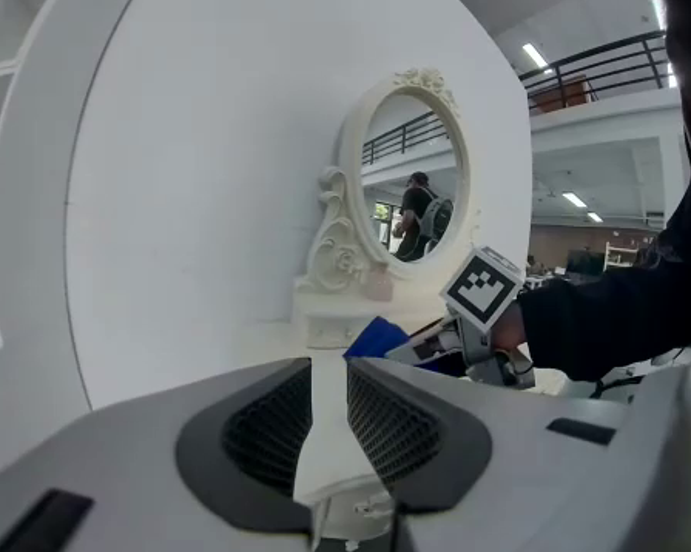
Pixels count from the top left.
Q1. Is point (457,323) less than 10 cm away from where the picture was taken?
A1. Nope.

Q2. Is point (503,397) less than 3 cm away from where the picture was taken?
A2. Nope.

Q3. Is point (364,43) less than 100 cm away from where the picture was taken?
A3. Yep.

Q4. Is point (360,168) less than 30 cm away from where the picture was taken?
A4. Nope.

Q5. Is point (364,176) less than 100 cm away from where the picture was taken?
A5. Yep.

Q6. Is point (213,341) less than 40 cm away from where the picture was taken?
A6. Nope.

